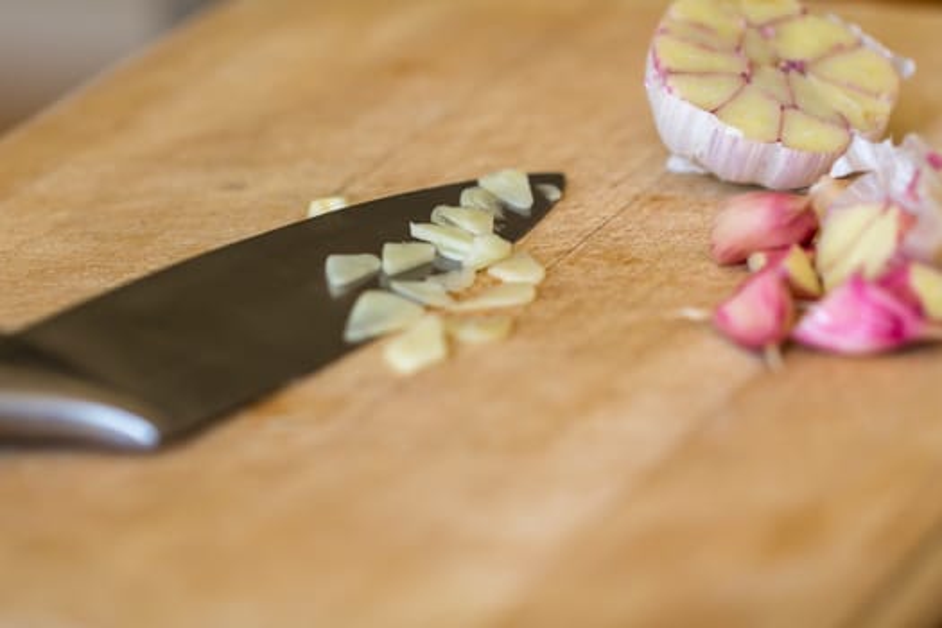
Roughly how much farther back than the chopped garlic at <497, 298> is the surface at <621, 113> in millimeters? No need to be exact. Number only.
78
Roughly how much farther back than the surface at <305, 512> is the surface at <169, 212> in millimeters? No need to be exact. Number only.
91
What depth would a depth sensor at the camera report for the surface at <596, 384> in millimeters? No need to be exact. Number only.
408
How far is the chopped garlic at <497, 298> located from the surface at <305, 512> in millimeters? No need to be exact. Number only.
66
